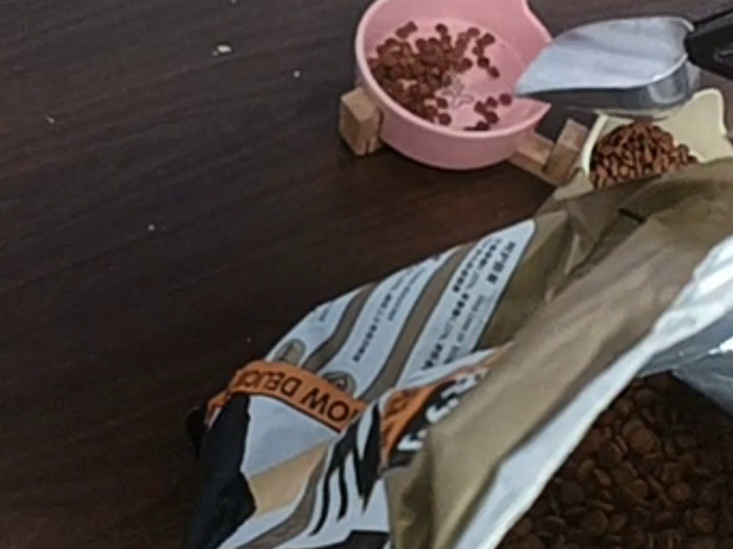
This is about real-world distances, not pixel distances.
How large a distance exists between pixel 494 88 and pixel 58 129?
11.20 inches

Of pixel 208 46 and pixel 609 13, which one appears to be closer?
pixel 208 46

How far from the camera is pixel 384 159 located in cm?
44.7

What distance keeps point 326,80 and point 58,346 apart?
9.50 inches

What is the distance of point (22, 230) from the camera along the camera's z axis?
15.88 inches

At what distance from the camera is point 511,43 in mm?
457

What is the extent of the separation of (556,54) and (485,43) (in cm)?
12.1

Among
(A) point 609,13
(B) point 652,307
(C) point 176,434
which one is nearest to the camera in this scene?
(B) point 652,307

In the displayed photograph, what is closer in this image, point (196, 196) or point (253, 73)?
point (196, 196)

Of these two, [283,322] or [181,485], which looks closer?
[181,485]

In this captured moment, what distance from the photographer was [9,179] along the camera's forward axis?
417 mm

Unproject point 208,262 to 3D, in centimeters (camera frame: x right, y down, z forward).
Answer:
(-9.0, -0.6, 40.7)

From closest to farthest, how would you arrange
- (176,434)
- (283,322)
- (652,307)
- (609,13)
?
(652,307) < (176,434) < (283,322) < (609,13)

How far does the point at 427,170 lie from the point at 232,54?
15.7cm

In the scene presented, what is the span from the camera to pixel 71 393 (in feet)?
1.21

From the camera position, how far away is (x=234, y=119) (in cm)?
44.9

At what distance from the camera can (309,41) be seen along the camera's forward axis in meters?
0.48

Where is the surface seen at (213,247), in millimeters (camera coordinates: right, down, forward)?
(-89, -15, 411)

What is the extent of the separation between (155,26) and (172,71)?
0.05 metres

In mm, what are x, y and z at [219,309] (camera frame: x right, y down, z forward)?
(-82, 20, 397)

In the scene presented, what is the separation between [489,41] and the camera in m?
0.46

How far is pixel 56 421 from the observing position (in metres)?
0.36
